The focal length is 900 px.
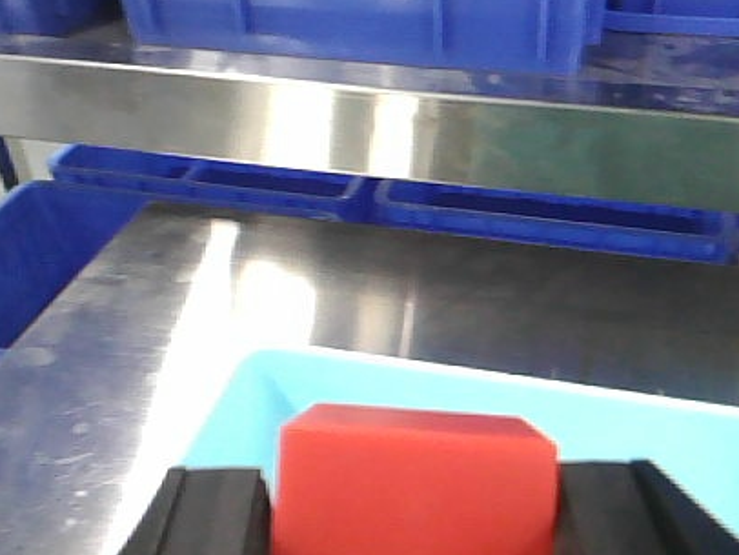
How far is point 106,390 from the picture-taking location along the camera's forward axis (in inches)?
18.69

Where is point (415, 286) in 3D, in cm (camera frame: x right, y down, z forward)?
(2.8, 0.5, 53.7)

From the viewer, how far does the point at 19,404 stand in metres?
0.47

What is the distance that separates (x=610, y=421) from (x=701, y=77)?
31.2 cm

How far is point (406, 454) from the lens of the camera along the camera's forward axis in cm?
10.6

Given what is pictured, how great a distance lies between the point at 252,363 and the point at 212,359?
0.15 metres

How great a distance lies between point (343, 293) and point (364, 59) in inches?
6.65

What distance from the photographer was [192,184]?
1109 mm

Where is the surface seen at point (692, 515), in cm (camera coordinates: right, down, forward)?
(3.5, 2.6, 9.6)

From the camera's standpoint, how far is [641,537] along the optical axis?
92 millimetres

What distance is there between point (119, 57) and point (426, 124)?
0.21 metres

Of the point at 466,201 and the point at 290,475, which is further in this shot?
the point at 466,201

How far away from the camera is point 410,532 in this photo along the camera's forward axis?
0.348 ft

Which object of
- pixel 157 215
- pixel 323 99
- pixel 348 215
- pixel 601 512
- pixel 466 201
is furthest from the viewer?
pixel 466 201

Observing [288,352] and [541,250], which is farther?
[541,250]

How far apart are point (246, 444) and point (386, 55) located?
1.071 feet

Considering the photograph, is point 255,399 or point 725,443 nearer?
point 725,443

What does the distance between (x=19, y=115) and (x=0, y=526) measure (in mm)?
305

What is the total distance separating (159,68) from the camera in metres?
0.56

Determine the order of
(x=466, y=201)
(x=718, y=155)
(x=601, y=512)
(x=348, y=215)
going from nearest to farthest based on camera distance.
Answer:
(x=601, y=512) → (x=718, y=155) → (x=348, y=215) → (x=466, y=201)

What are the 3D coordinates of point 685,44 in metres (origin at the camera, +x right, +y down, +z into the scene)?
(0.214, -0.158, 0.602)

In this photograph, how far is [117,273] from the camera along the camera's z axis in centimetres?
56.3

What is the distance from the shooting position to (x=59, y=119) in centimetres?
59.9
